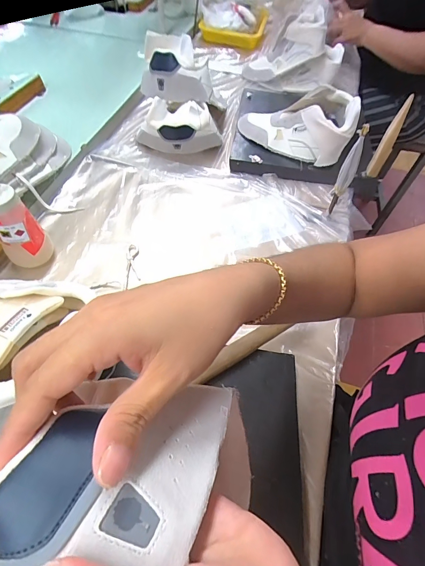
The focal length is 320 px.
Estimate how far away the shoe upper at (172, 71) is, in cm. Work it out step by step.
Endpoints: (141, 84), (211, 84)
Actual size ≈ 13.9 cm
Apparent size = 211 - 141 = 70 px
Depth = focal length * actual size / apparent size = 320 * 13.9 / 70 = 63.5 cm
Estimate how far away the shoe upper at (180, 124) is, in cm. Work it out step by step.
Endpoints: (137, 132), (222, 139)
Actual size ≈ 17.6 cm
Apparent size = sqrt((222 - 137)^2 + (139 - 132)^2) = 85 px
Depth = focal length * actual size / apparent size = 320 * 17.6 / 85 = 66.3 cm
